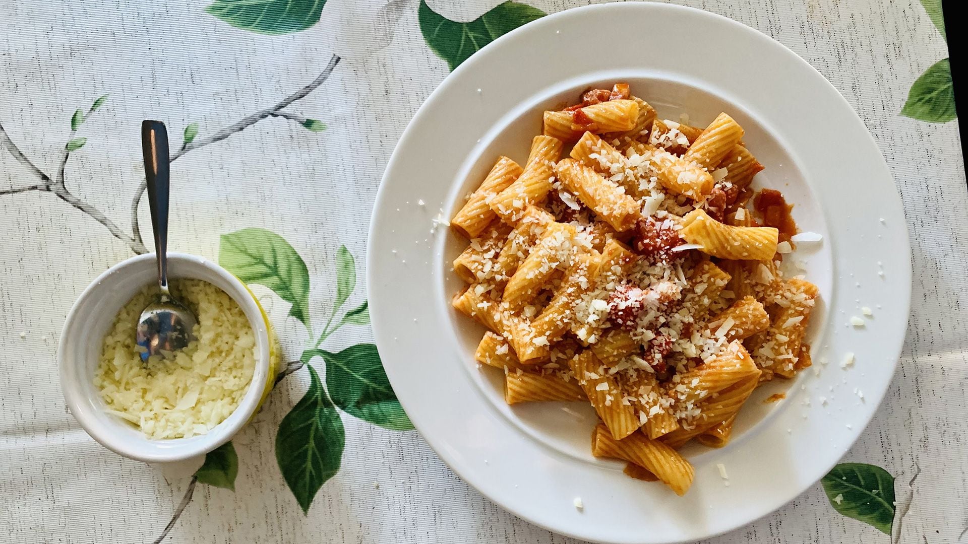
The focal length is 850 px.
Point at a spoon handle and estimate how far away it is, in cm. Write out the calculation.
Pixel: (157, 190)
Edge pixels: (153, 122), (165, 292)
Apparent size = sqrt((165 - 153)^2 + (292 - 122)^2) = 170 px
Actual size ≈ 8.1 cm
Distance from the camera = focal length * actual size / apparent size = 850 * 8.1 / 170 = 40.5 cm
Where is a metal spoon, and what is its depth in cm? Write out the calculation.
Pixel: (166, 309)
Edge pixels: (154, 121), (166, 357)
Apparent size = sqrt((166 - 154)^2 + (357 - 121)^2) = 236 px
Actual size ≈ 11.2 cm
Distance from the camera = focal length * actual size / apparent size = 850 * 11.2 / 236 = 40.3 cm
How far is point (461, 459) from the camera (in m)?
0.38
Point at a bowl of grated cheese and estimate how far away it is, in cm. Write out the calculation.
Pixel: (176, 383)
Edge pixels: (62, 383), (277, 342)
Apparent size = sqrt((277 - 62)^2 + (383 - 342)^2) = 219 px
Actual size ≈ 10.3 cm
Distance from the camera = focal length * actual size / apparent size = 850 * 10.3 / 219 = 40.0 cm
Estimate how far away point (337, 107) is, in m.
0.43
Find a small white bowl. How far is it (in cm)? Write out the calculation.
Pixel: (90, 346)
Edge pixels: (61, 370), (272, 336)
Apparent size = sqrt((272 - 61)^2 + (370 - 336)^2) = 214 px
Actual size ≈ 9.9 cm
Distance from the camera = focal length * actual size / apparent size = 850 * 9.9 / 214 = 39.3 cm
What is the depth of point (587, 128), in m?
0.39
